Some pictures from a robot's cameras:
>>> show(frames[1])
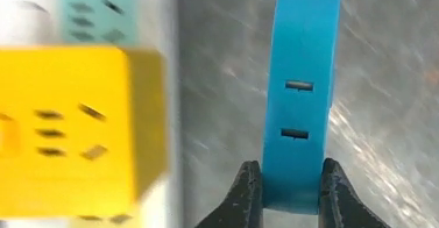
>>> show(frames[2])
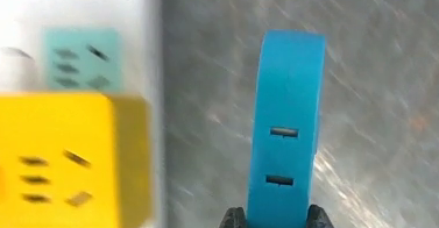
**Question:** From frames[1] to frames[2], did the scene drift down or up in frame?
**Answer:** Down

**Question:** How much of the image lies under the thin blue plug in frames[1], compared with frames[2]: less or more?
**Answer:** More

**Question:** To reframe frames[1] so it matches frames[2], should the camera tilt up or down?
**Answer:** Up

